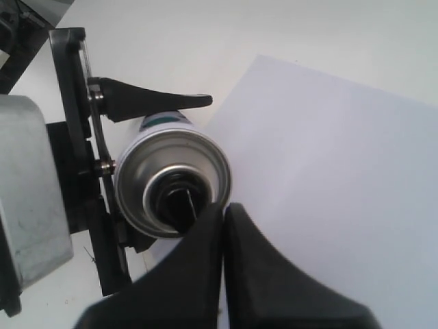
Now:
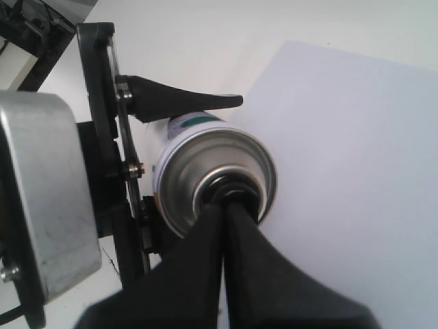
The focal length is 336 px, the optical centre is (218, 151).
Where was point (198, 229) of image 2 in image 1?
on the gripper
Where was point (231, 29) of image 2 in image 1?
[207, 37]
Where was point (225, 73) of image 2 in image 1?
[201, 80]
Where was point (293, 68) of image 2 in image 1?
[264, 78]
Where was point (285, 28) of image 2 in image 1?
[257, 40]
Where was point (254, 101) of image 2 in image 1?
[227, 108]
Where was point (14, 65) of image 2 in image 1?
out of view
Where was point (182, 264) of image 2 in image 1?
on the gripper
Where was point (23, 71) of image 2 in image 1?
out of view
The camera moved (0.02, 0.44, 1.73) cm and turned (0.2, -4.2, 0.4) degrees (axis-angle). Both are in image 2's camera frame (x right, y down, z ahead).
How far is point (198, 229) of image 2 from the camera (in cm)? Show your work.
Same point in image 1: it moves with the camera, so can't triangulate
Estimated depth ≈ 9.4 cm
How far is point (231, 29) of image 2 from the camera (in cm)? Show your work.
Same point in image 1: (207, 37)
Lens distortion: small
Corrected for the turn = (207, 37) rotated by (-0.2, 4.2, -0.4) degrees = (231, 38)
Shift in y = 38 - 29 = 9 px, too small to triangulate
Estimated depth ≈ 37.0 cm
